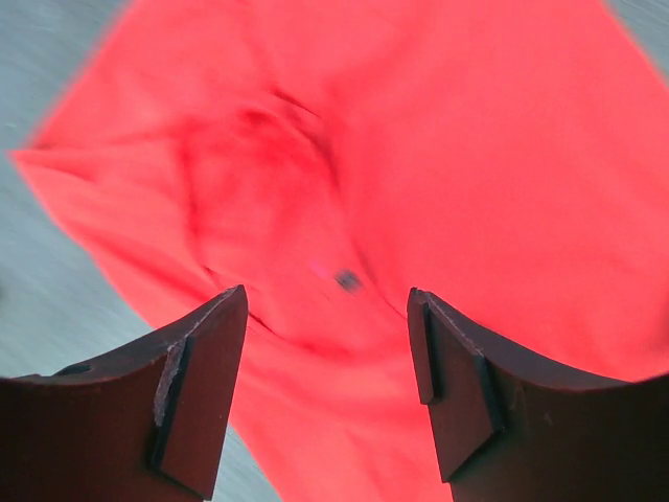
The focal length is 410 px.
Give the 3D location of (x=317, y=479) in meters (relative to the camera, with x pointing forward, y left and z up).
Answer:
(0.354, 0.016, -0.199)

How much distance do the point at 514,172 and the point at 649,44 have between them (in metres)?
0.143

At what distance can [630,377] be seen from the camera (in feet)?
1.000

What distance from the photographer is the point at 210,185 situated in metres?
0.353

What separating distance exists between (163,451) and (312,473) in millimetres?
315

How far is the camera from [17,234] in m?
0.407

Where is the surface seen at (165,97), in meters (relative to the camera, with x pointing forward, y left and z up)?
(0.376, 0.158, 0.141)

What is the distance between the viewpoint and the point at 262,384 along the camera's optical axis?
0.349m

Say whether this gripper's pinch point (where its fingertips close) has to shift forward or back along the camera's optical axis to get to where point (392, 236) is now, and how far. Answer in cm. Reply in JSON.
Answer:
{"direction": "forward", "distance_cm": 19.3}

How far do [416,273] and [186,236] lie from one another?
0.663 ft

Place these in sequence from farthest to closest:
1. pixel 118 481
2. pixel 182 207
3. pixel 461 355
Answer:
pixel 182 207 → pixel 461 355 → pixel 118 481

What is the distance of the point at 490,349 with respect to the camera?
8.9cm

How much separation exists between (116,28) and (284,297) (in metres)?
0.308

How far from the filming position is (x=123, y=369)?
0.073 m

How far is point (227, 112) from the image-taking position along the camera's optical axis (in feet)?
1.194

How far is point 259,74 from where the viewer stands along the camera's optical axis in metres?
0.365

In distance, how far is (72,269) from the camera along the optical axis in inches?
15.61

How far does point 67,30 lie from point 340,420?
456mm

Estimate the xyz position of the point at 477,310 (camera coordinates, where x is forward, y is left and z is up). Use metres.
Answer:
(0.332, -0.115, -0.048)

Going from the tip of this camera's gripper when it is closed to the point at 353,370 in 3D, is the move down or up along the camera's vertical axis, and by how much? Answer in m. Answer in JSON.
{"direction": "down", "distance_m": 0.080}

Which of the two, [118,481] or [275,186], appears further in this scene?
[275,186]

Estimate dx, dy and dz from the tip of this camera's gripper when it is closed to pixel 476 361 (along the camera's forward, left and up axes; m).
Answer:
(-0.065, -0.032, -0.005)

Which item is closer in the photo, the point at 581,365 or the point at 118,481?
the point at 118,481

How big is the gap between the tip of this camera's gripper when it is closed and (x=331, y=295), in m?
0.193

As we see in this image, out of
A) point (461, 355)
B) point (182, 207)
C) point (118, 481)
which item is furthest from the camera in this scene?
point (182, 207)

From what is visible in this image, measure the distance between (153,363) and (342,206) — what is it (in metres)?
0.266

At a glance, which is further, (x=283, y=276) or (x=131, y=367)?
(x=283, y=276)
